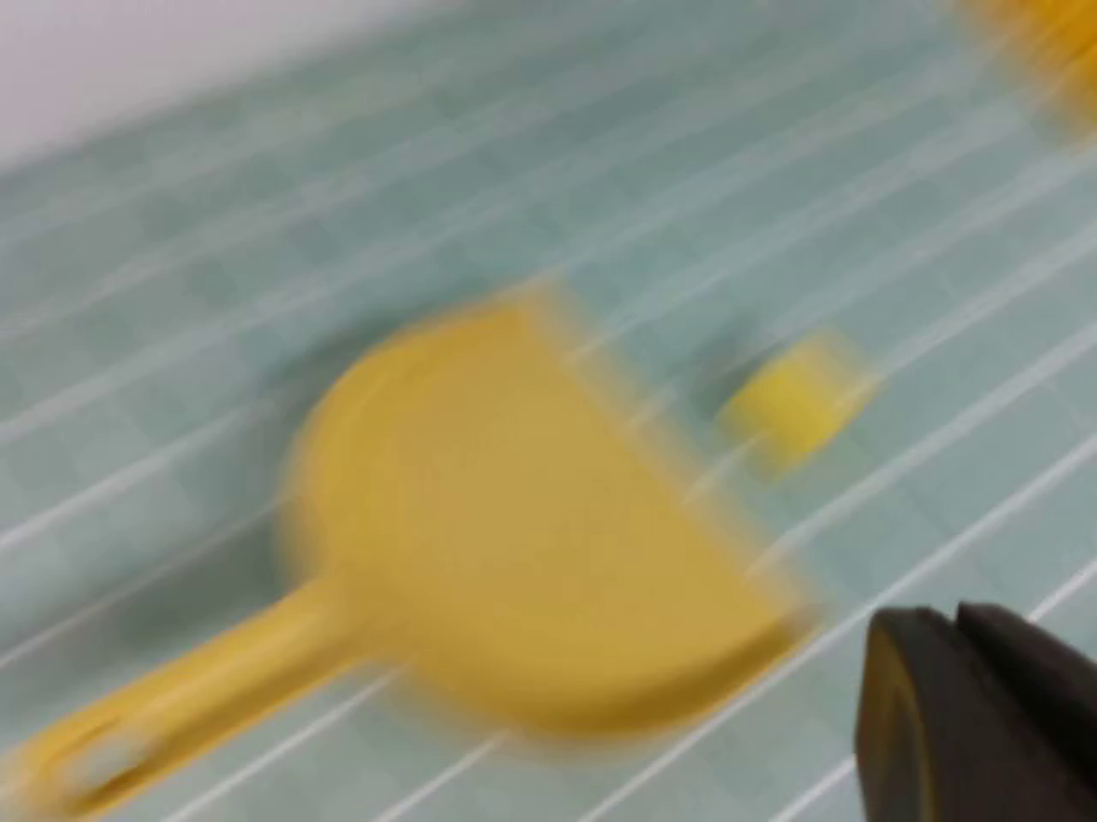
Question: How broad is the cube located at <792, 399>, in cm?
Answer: 4 cm

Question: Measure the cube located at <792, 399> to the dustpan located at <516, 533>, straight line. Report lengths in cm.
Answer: 12 cm

